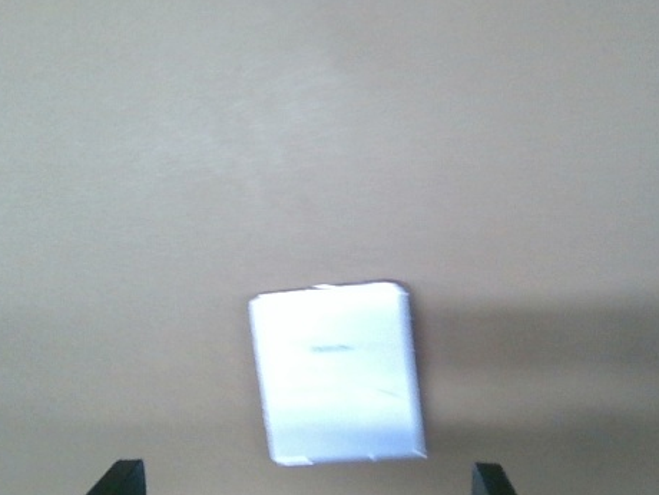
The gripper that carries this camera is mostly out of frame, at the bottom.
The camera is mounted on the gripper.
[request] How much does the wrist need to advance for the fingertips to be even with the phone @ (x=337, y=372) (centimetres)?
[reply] About 11.0cm along the axis.
